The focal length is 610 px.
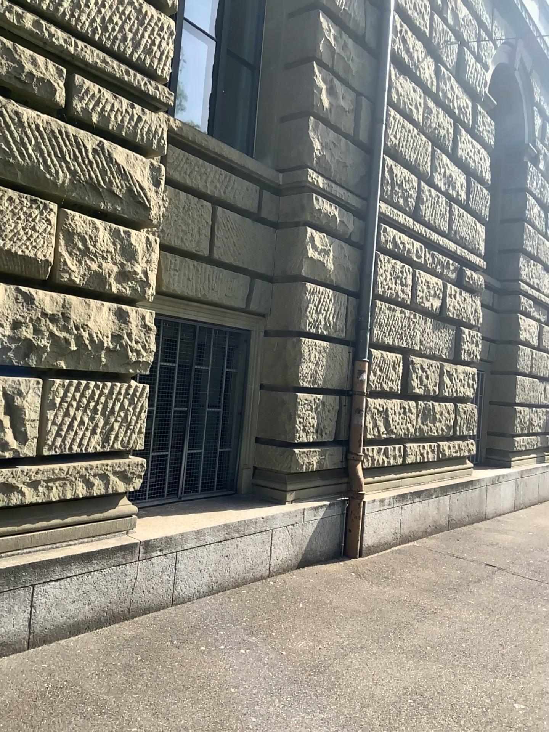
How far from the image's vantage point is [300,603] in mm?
4414

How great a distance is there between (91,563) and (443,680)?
2.16m

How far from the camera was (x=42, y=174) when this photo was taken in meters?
3.48

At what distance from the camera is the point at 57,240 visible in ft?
11.7

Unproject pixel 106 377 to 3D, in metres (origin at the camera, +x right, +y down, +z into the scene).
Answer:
(-1.06, 0.12, 3.88)

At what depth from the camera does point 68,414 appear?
3.67m

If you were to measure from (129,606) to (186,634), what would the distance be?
0.46 m

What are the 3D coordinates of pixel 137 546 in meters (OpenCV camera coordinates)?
(-0.87, 1.21, 3.92)

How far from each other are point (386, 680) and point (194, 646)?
1.11 metres

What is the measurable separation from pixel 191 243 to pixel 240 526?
228 cm

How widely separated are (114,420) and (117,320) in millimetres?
645

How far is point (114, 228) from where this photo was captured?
3.89 metres

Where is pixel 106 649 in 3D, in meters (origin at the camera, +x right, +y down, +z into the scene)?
(-0.93, 1.62, 3.41)

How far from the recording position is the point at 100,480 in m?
3.87

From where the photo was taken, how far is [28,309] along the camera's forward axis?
11.2 feet

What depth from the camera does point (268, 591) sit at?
15.2ft

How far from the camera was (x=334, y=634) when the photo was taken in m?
3.92
